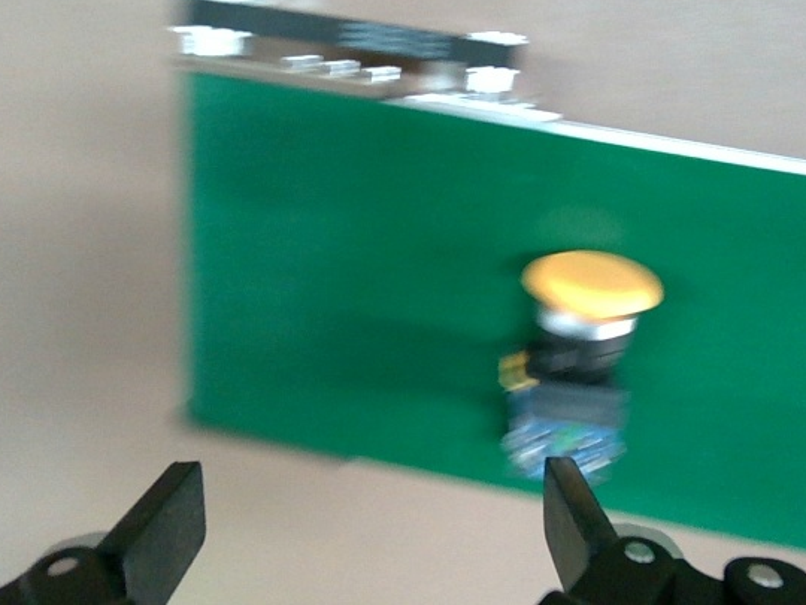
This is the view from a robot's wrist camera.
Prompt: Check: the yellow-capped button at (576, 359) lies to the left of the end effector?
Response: no

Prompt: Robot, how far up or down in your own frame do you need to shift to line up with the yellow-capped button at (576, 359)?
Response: The gripper-frame vertical offset from the gripper line to the yellow-capped button at (576, 359) comes out to 19 mm up.

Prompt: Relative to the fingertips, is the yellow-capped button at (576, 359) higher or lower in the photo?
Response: The yellow-capped button at (576, 359) is higher in the photo.

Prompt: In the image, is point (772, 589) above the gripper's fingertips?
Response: No.

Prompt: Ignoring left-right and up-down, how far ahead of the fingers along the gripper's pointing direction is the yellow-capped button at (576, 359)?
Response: Only counting the approach direction, the yellow-capped button at (576, 359) is forward of the fingertip plane by 48 mm.

